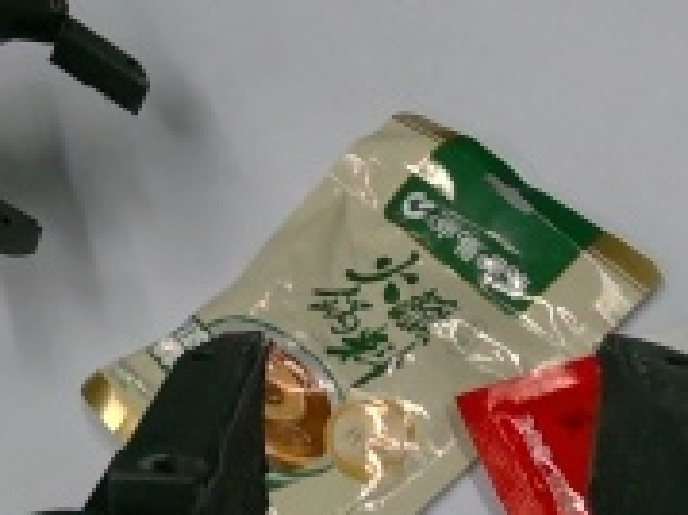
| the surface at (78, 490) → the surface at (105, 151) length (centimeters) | 17.0 |
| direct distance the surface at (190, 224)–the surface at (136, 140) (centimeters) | 6.5 |
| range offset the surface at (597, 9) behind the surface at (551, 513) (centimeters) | 15.3 |
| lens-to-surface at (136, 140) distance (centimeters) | 39.7 |
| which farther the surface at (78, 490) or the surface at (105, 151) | surface at (105, 151) |
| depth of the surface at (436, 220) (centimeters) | 32.4 |
